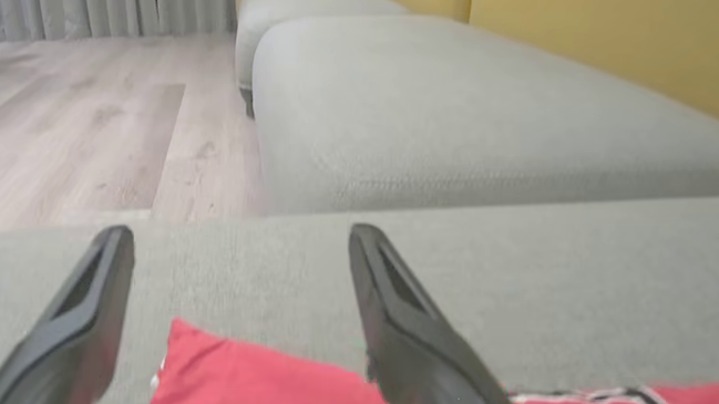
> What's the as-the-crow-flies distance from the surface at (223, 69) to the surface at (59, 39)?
1516 mm
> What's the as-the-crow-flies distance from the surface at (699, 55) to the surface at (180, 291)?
854 mm
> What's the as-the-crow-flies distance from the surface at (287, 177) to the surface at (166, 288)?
414 mm
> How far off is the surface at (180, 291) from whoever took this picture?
305 mm
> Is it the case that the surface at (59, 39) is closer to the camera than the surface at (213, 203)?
no
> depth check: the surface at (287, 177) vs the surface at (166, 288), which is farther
the surface at (287, 177)
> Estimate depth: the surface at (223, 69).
2473 mm
